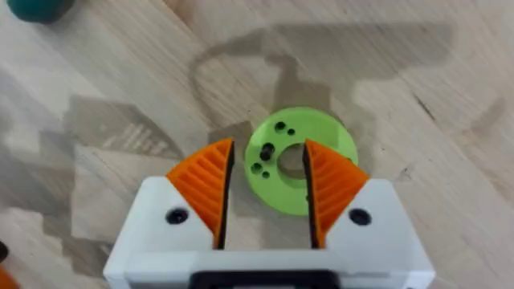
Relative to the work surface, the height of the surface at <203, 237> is 15.4 centimeters.
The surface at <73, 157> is 0.0 centimeters above the work surface.
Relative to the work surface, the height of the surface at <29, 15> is 2.4 centimeters.
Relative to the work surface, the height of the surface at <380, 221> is 14.4 centimeters.
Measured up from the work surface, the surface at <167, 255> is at 16.2 centimeters.
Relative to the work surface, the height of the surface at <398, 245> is 15.4 centimeters.
